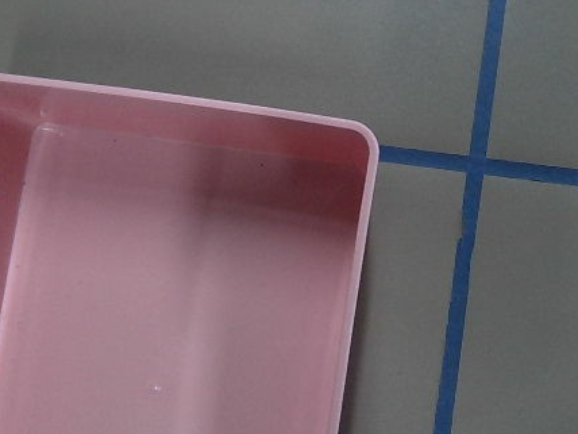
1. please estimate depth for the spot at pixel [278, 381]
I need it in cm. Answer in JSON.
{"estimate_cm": 39.3}
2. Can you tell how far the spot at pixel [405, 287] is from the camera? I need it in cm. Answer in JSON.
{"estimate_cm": 38.2}
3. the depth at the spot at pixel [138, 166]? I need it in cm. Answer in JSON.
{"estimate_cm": 41.1}
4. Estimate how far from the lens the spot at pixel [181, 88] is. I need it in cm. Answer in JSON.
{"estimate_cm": 41.1}
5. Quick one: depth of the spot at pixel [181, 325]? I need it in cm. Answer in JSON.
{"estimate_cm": 40.4}
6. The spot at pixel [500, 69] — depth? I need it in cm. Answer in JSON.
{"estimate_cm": 37.5}
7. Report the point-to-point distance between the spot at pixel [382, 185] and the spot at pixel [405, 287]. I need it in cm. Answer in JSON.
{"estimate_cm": 6.4}
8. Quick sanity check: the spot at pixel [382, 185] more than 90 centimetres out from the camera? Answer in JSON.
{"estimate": false}
